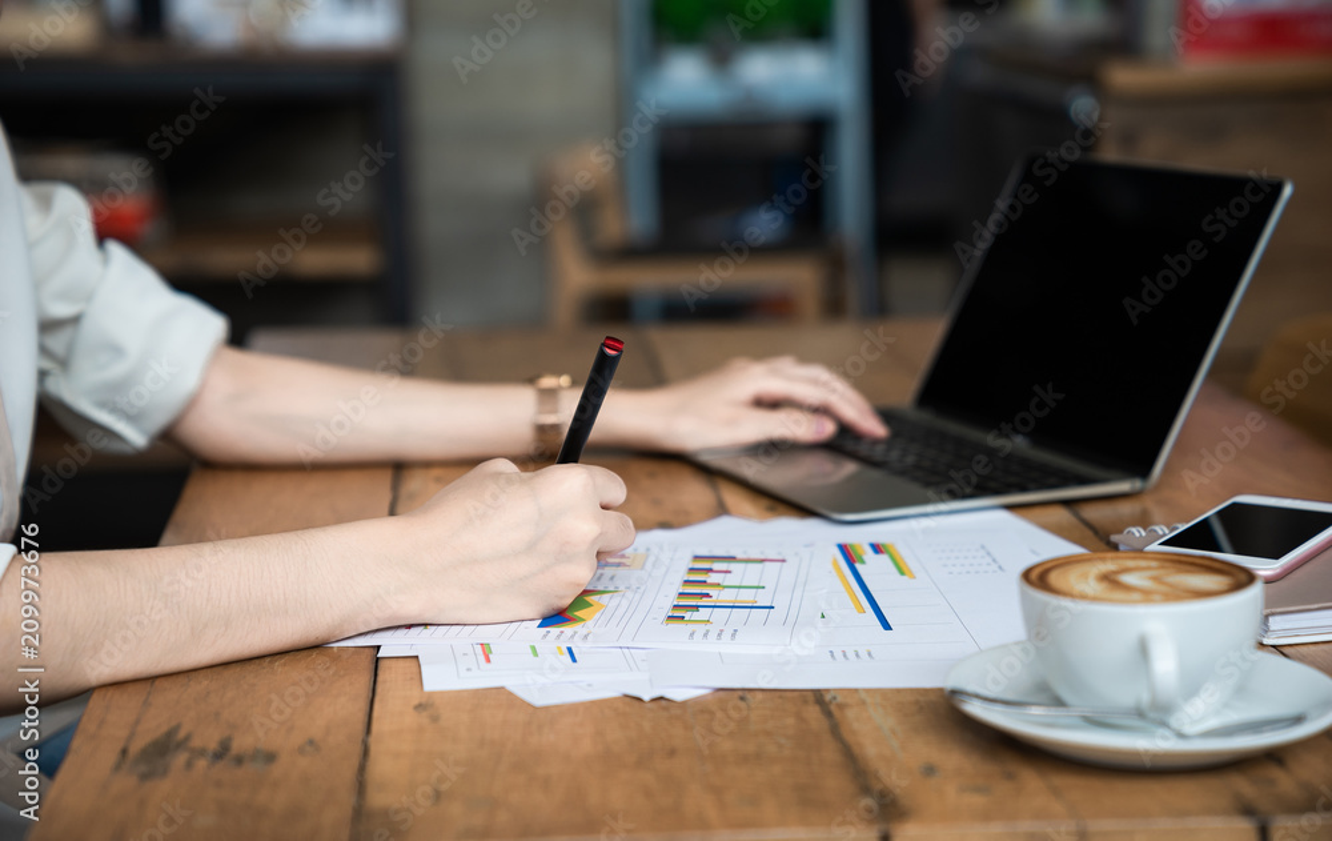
[request] I'm trying to tell which is farther from the camera, the silver laptop near (1054, 345) or the paper with bar chart near (661, 603).
[reply] silver laptop
[request] Distance, the silver laptop near (1054, 345) to the white coffee cup near (1143, 629), in mm? Leave out the unit.
[reply] 488
[request] Camera distance of the white coffee cup near (1143, 629), in mm? Leave out the unit.
[reply] 826
[request] Measure how far the laptop keyboard near (950, 460) and the black pen near (592, 399) are from each other. Report lengths in mm. Leave out the unit.
[reply] 309
[request] need distance the paper with bar chart near (661, 603) to the spot at pixel (509, 669)
Report lengths in mm. Leave out the unit.
[reply] 101
[request] Tell me if the laptop keyboard near (950, 460) is beyond 620 millimetres from the camera. (yes/no)
[reply] yes
